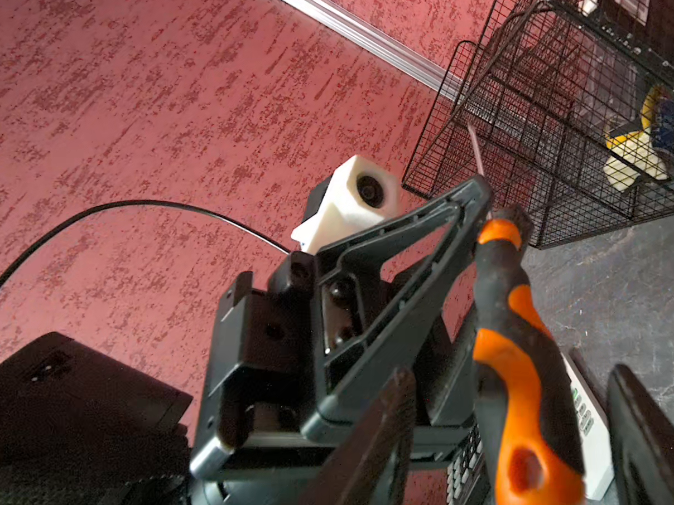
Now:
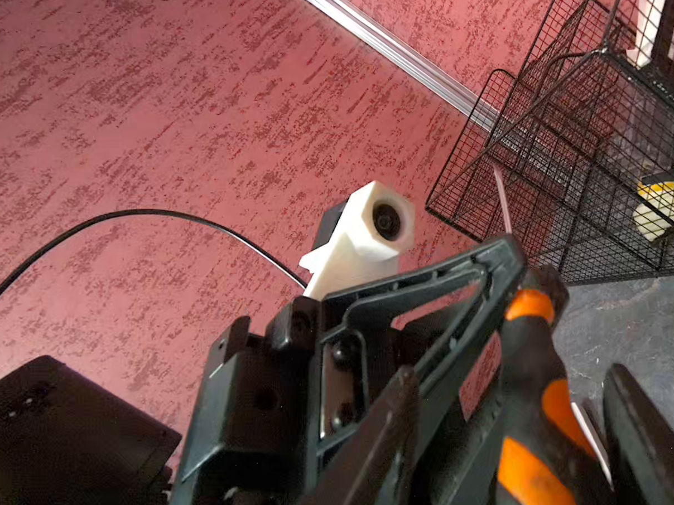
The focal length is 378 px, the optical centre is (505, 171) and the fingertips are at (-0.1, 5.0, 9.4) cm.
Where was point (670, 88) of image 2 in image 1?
[619, 32]
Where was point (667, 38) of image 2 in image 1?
out of view
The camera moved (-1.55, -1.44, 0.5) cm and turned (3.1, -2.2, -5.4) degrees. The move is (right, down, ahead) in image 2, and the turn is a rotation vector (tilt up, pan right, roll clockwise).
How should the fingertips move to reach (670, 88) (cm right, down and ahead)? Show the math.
Match in image 1: (619, 32)
Lens distortion: small
Corrected for the turn = (619, 32) rotated by (-3.1, 2.2, 5.4) degrees = (644, 65)
Disparity in x = 644 - 670 = -26 px
Pixels from centre = 644 - 505 = 139 px
Depth = (focal length * move right - pixels from centre * move ahead) / disparity = (378 * (-1.55) - 139 * 0.5) / (-26) = (-585.9 - 69.5) / (-26) = -655.4 / (-26) = 25.2 cm
Right of the camera ~ 11.1 cm
Down from the camera ~ -5.2 cm
From the fingertips = (right, down, depth) - fingertips = (11.1, -5.2, 25.2) - (-0.1, 5.0, 9.4) = (11.2, -10.2, 15.8) cm
Between the fingers? no
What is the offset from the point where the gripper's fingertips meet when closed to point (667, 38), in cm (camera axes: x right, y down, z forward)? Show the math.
Match in image 1: out of view, so can't triangulate
Estimated depth ~ 25.8 cm
Right of the camera ~ 11.1 cm
Down from the camera ~ -8.5 cm
From the fingertips = (right, down, depth) - fingertips = (11.1, -8.5, 25.8) - (-0.1, 5.0, 9.4) = (11.2, -13.5, 16.4) cm
Between the fingers? no
